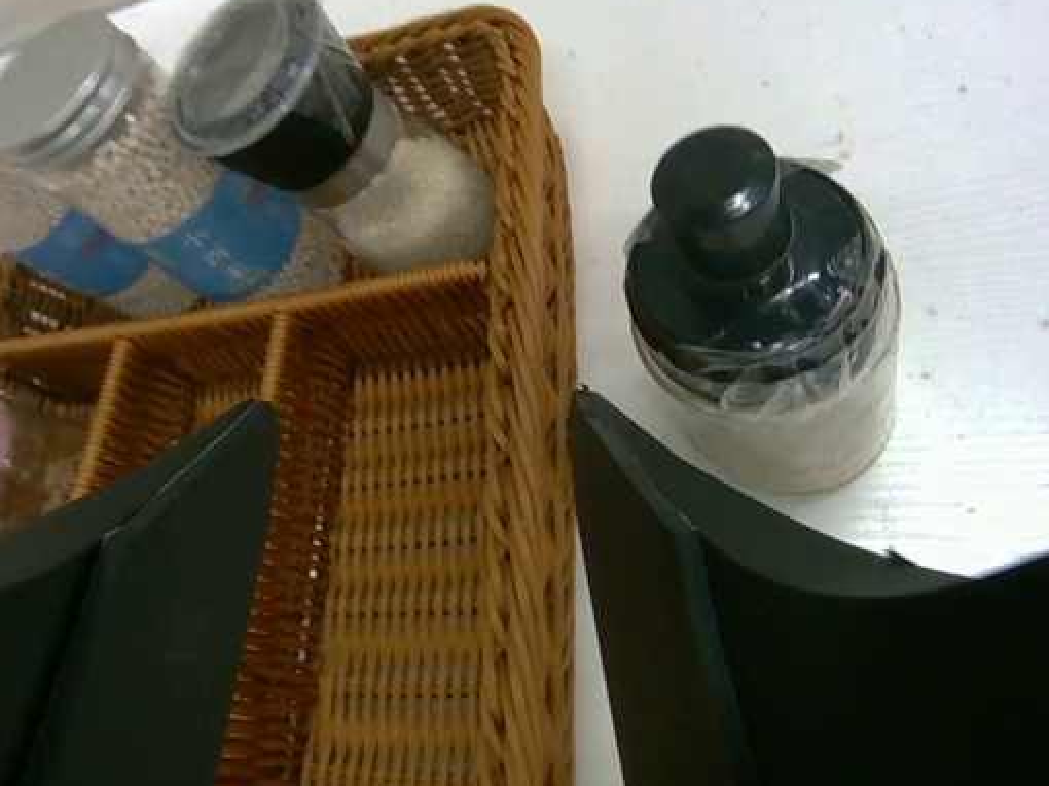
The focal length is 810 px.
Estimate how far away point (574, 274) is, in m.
0.328
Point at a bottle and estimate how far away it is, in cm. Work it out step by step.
Pixel: (762, 280)
Opposite edges: (630, 309), (897, 309)
Size in the image = 897 − 630 = 267 px
Actual size ≈ 6.1 cm
Distance = focal length × actual size ÷ size in the image = 810 × 6.1 ÷ 267 = 18.5 cm
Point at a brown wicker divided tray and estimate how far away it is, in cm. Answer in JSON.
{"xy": [410, 653], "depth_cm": 28.4}
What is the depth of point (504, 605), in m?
0.224
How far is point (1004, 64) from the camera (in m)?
0.292
